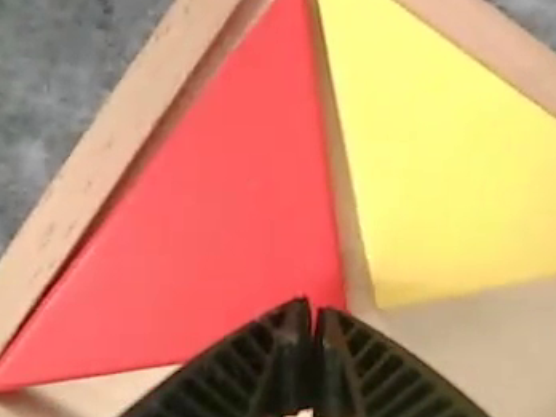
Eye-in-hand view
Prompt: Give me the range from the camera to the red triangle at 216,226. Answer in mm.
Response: Estimated at 134 millimetres.

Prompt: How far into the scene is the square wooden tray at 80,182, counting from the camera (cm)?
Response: About 13.5 centimetres from the camera.

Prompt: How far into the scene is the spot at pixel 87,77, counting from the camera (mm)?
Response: Maybe 141 millimetres.

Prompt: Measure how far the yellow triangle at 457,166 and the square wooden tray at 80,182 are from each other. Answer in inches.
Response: The distance is about 2.7 inches.

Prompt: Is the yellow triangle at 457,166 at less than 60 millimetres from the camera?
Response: No

